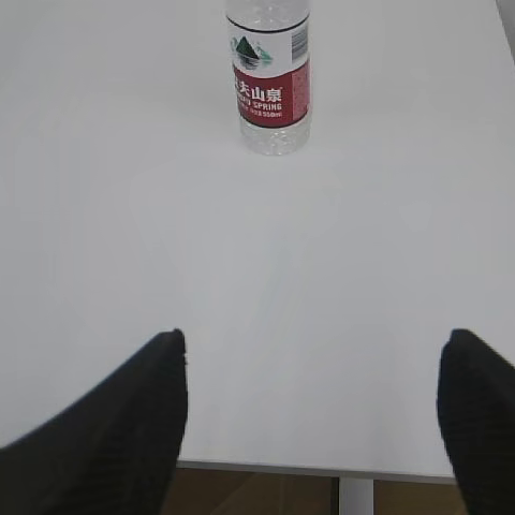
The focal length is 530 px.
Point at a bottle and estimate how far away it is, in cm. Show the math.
Position in the image: (270, 79)
Opposite edges: (235, 78), (309, 77)
Size in pixels = sqrt((309 - 235)**2 + (78 - 77)**2) = 74 px
Actual size ~ 6.0 cm
Depth = focal length * actual size / size in pixels = 530 * 6.0 / 74 = 43.0 cm
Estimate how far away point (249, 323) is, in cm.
37.6
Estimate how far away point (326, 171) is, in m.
0.469
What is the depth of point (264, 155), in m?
0.479
